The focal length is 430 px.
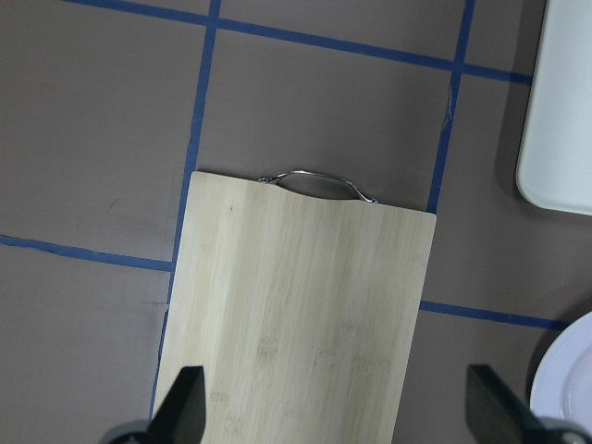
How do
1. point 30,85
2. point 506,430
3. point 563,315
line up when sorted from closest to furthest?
point 506,430
point 30,85
point 563,315

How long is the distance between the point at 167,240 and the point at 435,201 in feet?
0.875

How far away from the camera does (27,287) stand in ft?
1.379

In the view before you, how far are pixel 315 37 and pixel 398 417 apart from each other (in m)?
0.390

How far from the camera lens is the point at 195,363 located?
0.416 meters

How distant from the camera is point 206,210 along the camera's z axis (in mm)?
406

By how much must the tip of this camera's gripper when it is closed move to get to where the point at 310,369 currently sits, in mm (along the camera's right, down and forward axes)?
(-1, 85, 259)

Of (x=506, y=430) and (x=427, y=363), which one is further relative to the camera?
(x=427, y=363)

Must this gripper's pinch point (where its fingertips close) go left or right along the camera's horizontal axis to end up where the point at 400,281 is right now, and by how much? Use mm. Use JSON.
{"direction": "right", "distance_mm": 87}

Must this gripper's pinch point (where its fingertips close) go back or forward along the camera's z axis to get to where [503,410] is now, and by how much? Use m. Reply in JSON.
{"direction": "back", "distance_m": 0.042}

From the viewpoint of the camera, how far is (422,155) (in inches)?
16.63

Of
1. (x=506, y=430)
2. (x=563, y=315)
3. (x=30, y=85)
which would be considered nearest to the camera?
(x=506, y=430)

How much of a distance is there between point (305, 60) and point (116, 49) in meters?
0.180

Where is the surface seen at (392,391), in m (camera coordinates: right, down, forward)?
(0.093, 0.167, 0.425)

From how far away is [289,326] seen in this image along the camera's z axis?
1.363ft

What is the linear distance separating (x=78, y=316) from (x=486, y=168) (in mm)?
430

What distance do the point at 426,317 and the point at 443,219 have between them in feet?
0.331

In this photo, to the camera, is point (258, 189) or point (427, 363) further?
point (427, 363)

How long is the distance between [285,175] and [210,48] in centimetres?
13.9

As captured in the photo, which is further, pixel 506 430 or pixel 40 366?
pixel 40 366

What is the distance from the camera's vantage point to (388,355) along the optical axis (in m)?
0.422

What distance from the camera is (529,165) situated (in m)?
0.421

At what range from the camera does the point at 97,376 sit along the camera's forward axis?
0.429 m

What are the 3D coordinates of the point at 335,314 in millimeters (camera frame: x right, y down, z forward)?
(36, 88, 416)

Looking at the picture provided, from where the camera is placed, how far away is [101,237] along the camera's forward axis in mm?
419

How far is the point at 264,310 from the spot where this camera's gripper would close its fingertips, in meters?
0.259

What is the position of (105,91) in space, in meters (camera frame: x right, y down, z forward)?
(-0.183, -0.126, 0.408)
